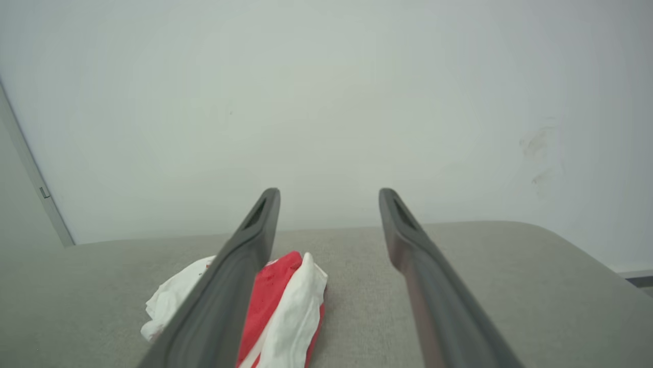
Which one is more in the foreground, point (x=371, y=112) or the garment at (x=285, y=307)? the garment at (x=285, y=307)
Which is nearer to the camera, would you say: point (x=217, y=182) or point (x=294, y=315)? point (x=294, y=315)
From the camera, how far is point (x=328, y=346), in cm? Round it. approximately 26 cm
